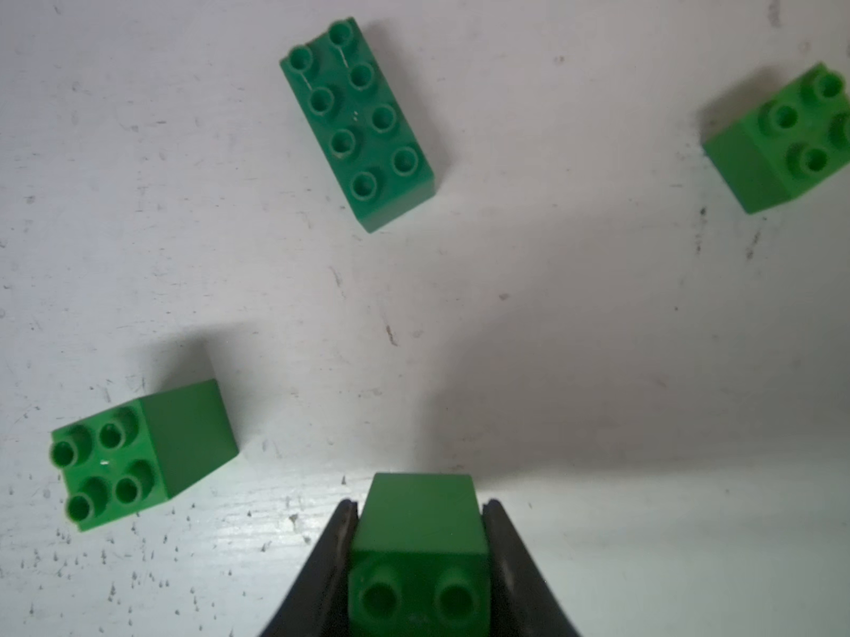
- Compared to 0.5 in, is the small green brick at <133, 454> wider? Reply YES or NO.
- YES
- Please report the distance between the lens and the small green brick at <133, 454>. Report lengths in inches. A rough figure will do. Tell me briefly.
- Maybe 4 in.
